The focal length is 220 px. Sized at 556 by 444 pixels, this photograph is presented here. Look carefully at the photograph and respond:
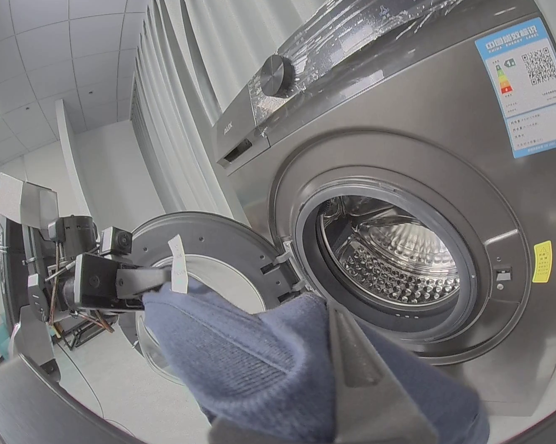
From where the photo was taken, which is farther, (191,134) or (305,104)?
(191,134)

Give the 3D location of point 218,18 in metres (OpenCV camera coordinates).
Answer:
(-0.425, -1.194, 0.959)

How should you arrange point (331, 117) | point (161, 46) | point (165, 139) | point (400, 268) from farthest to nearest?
point (165, 139), point (161, 46), point (400, 268), point (331, 117)

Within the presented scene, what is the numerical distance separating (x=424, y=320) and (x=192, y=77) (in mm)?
1748

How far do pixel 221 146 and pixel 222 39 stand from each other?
1074mm

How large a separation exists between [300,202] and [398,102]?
0.770 feet

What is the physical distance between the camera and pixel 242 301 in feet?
1.58

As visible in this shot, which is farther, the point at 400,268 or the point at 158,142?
the point at 158,142

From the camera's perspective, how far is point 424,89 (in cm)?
15.1

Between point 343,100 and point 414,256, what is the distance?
0.52m

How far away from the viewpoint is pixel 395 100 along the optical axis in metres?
0.18

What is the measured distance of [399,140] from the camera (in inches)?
7.95

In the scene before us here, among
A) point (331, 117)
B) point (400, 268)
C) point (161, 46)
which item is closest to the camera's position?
point (331, 117)

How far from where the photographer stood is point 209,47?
1.11 m

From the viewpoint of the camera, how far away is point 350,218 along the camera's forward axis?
701 millimetres

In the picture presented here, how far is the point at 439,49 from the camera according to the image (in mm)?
119

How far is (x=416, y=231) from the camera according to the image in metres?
0.54

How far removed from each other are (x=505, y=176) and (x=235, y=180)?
494 mm

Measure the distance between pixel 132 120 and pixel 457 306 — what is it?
5.05 metres

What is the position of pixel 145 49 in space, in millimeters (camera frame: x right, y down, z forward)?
(-1479, -1696, 1687)

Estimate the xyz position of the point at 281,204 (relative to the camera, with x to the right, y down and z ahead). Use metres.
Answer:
(0.007, -0.035, 0.434)

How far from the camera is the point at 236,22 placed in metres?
0.89

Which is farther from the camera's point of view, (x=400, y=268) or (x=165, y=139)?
(x=165, y=139)
